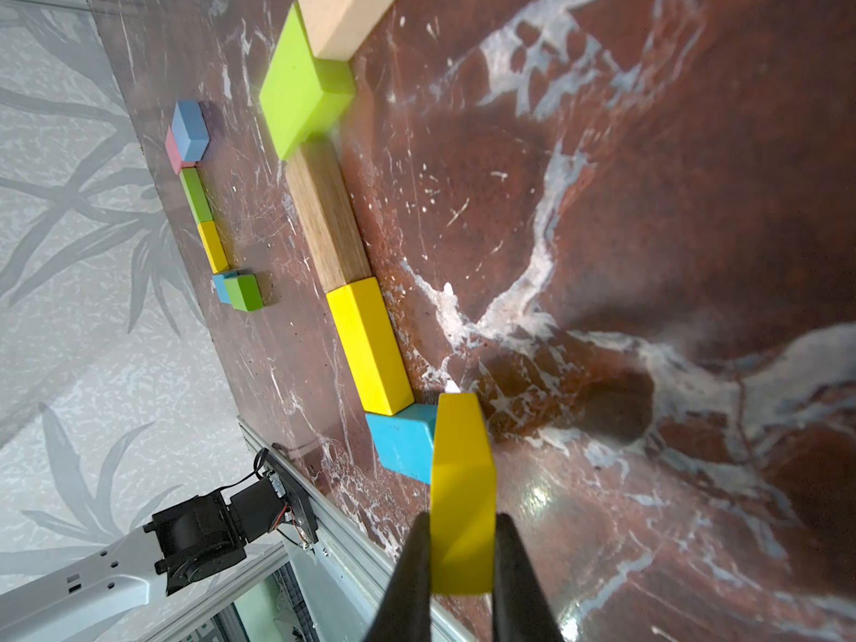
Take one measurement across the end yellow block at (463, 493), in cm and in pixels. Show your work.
Actual size ≈ 1.5 cm
Opposite edges: (431, 493), (494, 494)
Size in pixels = √((494 - 431)² + (494 - 493)²) = 63 px
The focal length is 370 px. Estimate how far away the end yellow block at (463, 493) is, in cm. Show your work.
Distance = focal length · actual size / size in pixels = 370 · 1.5 / 63 = 8.8 cm
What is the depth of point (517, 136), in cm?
9.8
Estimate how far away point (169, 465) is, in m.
0.692
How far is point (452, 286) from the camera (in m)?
0.135
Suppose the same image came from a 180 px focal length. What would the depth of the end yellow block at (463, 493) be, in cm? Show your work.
Distance = focal length · actual size / size in pixels = 180 · 1.5 / 63 = 4.3 cm
